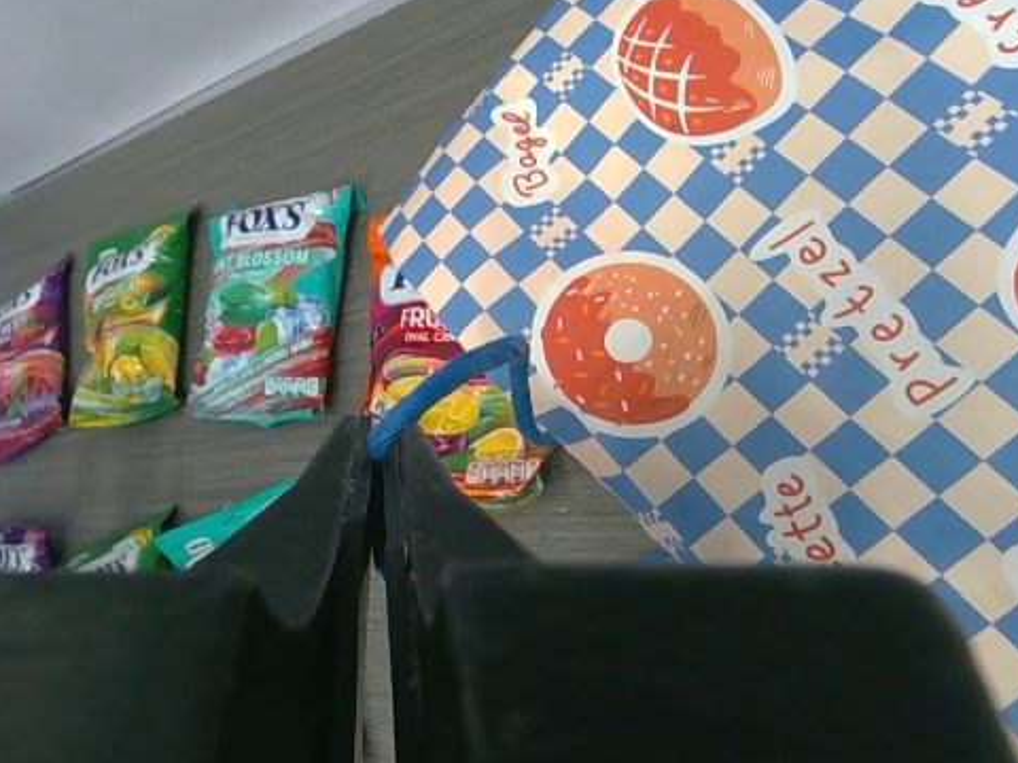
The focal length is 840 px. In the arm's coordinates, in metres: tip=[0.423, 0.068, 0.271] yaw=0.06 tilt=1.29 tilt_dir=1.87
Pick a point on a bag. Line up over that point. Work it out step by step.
Bag: at (762, 193)
Going straight down, the gripper lands at: (607, 496)
Offset right in the image ≈ 0.051 m
Offset up in the image ≈ 0.068 m
Image right, in the arm's axes = (cos(yaw), sin(yaw)) = (cos(0.06), sin(0.06)) = (0.998, 0.060)
Image up, in the arm's axes = (-sin(yaw), cos(yaw)) = (-0.060, 0.998)
Move = offset right · image right + offset up · image up = 0.051 · (0.998, 0.060) + 0.068 · (-0.060, 0.998) = (0.047, 0.071) m
New position = tip + move = (0.423, 0.068) + (0.047, 0.071) = (0.470, 0.139) m
Distance to move = √(0.047² + 0.071²) = 0.085 m
Lined up before moving (within 0.02 m)? 0.085 ≥ 0.02, so no
